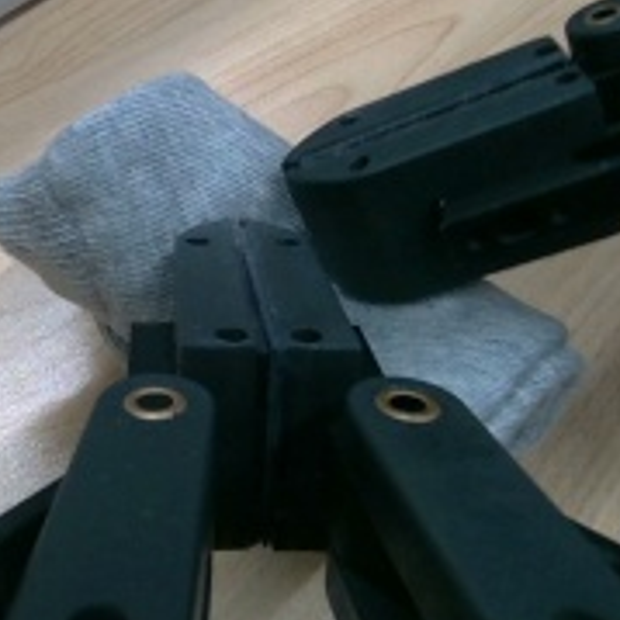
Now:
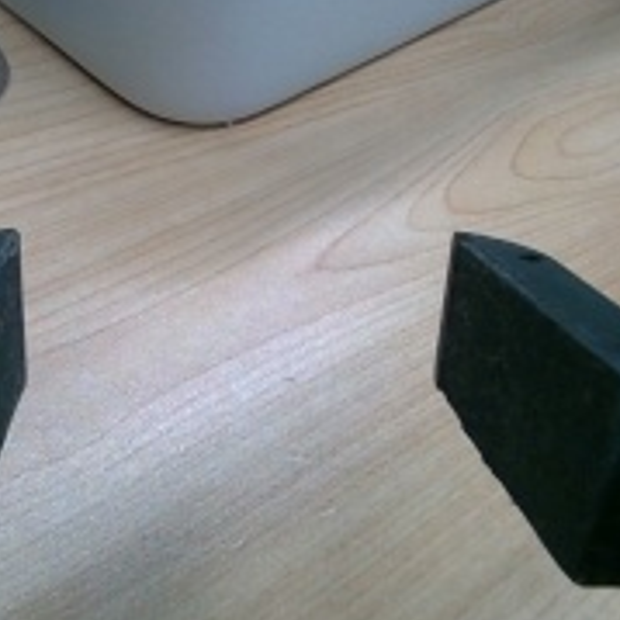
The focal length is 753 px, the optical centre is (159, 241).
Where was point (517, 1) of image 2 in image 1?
[46, 14]
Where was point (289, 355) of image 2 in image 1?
out of view
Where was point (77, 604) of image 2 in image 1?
out of view
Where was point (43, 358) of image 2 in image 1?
out of view
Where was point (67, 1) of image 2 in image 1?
out of view
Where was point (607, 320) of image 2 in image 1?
on the gripper
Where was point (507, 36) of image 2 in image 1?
[1, 83]
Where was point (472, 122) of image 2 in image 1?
out of view
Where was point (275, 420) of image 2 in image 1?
out of view
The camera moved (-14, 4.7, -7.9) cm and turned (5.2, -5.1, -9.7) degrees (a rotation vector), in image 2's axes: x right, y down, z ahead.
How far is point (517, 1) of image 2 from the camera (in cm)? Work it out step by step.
Same point in image 1: (46, 14)
Lens distortion: small
Corrected for the turn = (46, 14) rotated by (-5.2, 5.1, 9.7) degrees = (148, 78)
Shift in x = 148 - 517 = -369 px
Pixels from centre = 148 - 159 = -11 px
Depth = (focal length * move right - pixels from centre * move ahead) / shift = (753 * (-14) - (-11) * (-7.9)) / (-369) = (-10542 - 86.9) / (-369) = -10628.9 / (-369) = 28.8 cm
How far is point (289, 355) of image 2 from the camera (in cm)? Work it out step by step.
Same point in image 1: out of view, so can't triangulate
Depth ≈ 15.7 cm
